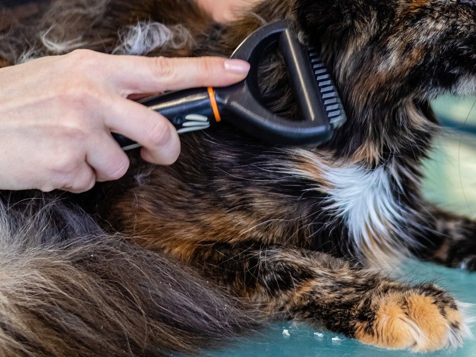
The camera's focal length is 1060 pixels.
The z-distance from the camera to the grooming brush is 64.4 centimetres.
